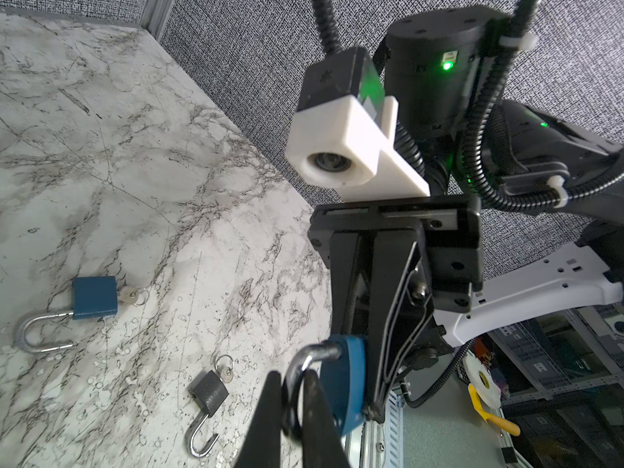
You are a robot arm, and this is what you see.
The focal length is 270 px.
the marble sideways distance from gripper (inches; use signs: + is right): -10.3
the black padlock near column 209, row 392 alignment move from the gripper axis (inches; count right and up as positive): [-3.2, -7.1]
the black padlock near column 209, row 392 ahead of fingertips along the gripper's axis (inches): 4.8
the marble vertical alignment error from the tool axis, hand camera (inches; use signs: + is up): 0.5
